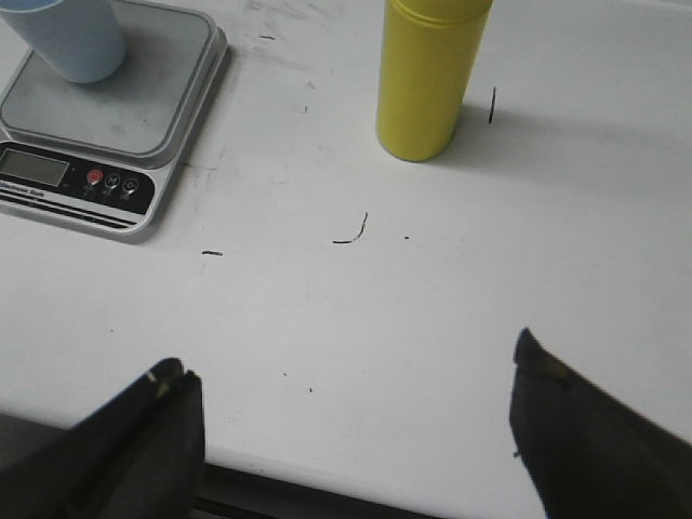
If you push the yellow seasoning bottle at 430,40 sideways from its left side, as seen from the camera, does it move toward the gripper or away from the gripper?
Away from the gripper

Should someone who says the yellow seasoning bottle at 430,40 appears left of the gripper in the wrist camera view be corrected?
Yes

